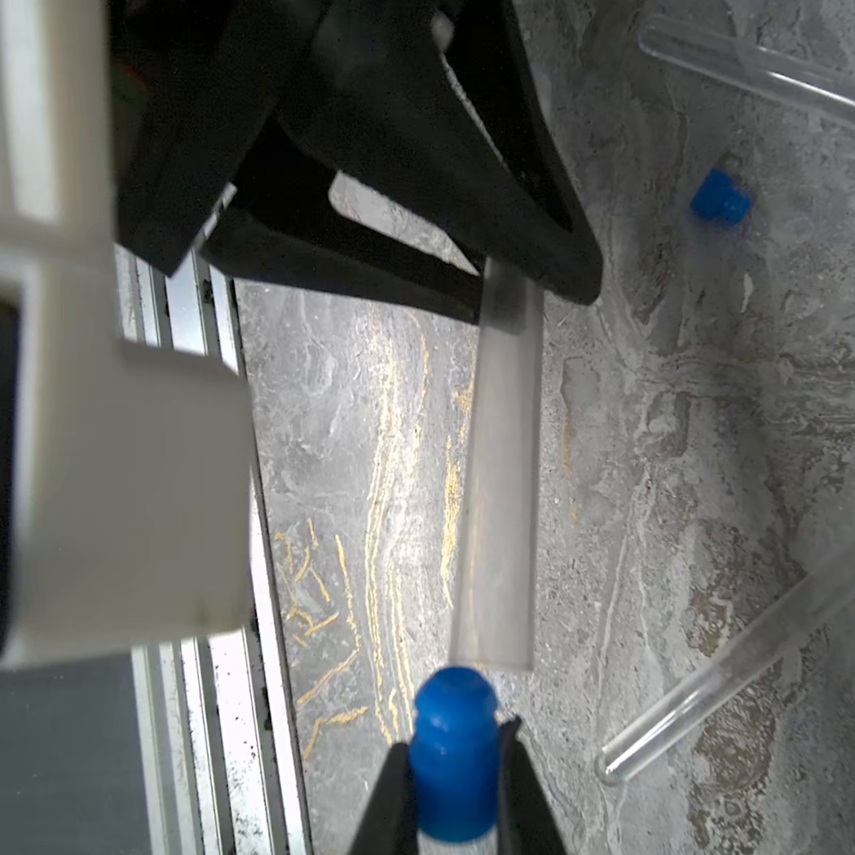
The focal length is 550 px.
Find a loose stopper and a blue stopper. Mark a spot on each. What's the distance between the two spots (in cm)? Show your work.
Loose stopper: at (720, 194), depth: about 21.8 cm
Blue stopper: at (456, 773), depth: about 8.4 cm
Difference in the image plane: about 17.7 cm
Depth difference = 21.8 - 8.4 = 13.4 cm
Distance = sqrt(difference in the image plane^2 + depth difference^2) = sqrt(17.7^2 + 13.4^2) = 22.2 cm
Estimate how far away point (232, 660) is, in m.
0.27
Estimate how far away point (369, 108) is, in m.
0.08
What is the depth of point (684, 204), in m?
0.23
